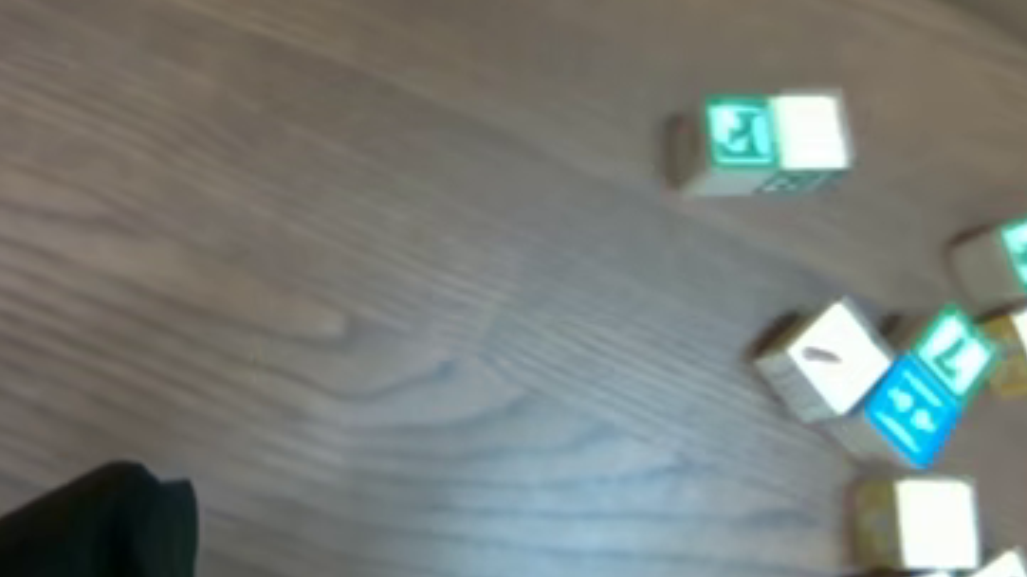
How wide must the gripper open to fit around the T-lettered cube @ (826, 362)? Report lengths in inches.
Approx. 1.6 in.
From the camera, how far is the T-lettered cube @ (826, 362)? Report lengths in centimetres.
Approx. 33.5 cm.
